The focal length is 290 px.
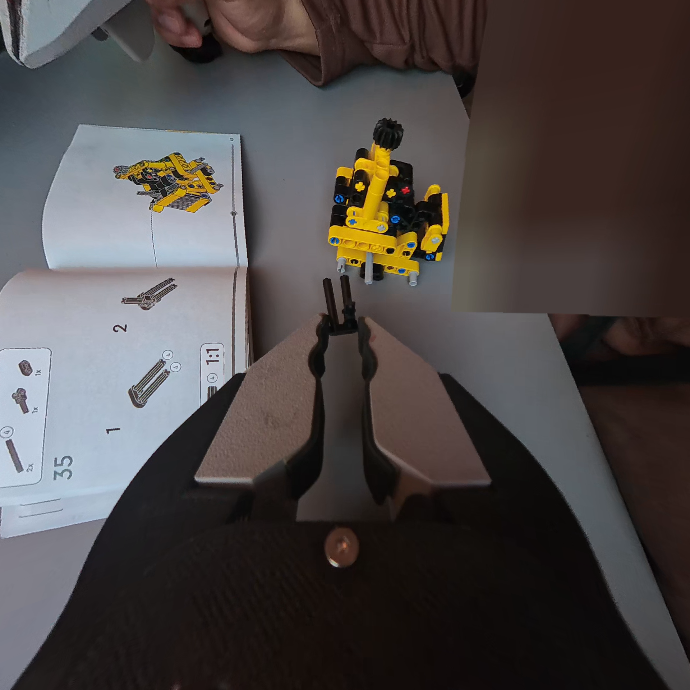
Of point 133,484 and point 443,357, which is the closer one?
point 133,484

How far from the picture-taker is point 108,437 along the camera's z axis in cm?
12.2

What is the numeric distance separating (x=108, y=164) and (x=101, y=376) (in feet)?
0.456

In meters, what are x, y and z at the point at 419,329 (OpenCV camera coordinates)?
(0.047, -0.010, 0.183)

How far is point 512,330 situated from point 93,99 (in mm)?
331

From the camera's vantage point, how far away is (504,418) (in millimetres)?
171

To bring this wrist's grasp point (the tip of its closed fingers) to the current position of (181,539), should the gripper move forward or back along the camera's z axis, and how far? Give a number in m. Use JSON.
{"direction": "back", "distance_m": 0.098}

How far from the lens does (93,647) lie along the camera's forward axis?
4.0 cm

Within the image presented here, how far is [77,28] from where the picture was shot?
0.451 ft

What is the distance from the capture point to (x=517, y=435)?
0.552 feet

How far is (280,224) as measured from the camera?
7.59 inches

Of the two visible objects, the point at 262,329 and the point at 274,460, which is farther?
the point at 262,329

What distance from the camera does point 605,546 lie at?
15.4 centimetres

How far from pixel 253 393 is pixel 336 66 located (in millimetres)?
295

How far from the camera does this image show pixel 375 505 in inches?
5.59

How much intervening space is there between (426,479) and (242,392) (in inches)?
2.22

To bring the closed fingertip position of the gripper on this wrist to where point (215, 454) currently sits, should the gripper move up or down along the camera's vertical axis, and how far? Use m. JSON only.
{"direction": "down", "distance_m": 0.041}

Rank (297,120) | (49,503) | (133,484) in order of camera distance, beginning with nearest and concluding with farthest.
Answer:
(133,484)
(49,503)
(297,120)

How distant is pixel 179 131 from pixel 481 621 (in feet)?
0.937

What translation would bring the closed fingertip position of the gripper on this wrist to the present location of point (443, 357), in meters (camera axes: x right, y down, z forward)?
(0.061, 0.023, 0.026)

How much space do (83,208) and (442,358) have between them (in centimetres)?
22.1

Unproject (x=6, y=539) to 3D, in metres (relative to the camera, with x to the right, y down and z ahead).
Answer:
(-0.134, 0.077, 0.115)

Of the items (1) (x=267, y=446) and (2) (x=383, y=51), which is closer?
(1) (x=267, y=446)

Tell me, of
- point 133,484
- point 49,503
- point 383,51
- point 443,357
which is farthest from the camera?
point 383,51

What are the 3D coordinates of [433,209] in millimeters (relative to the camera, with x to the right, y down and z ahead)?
(51, -78, 167)

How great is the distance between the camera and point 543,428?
6.78 inches

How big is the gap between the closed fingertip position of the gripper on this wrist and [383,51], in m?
0.269
